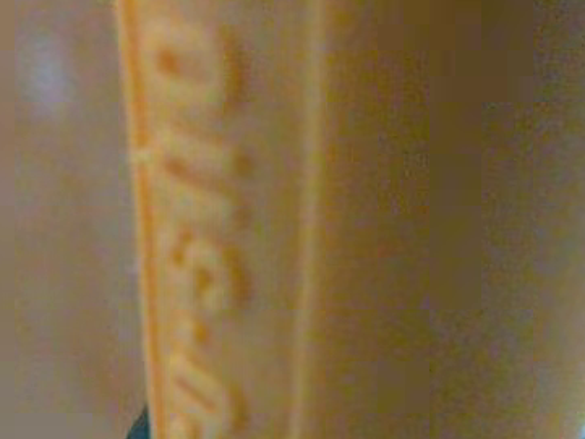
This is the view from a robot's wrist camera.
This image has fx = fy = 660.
Prompt: Give the depth of the spot at pixel (414, 319) relative to the camera. [millimetres] Just the number.
Response: 48

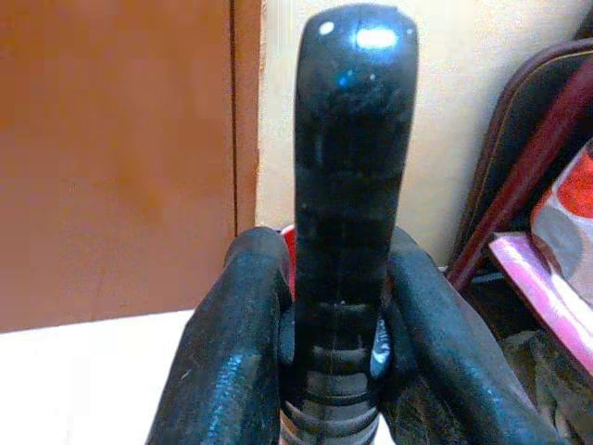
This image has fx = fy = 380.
Prompt: Give the depth of the spot at pixel (217, 61) relative to the camera. [millimetres] Just the number.
Response: 531

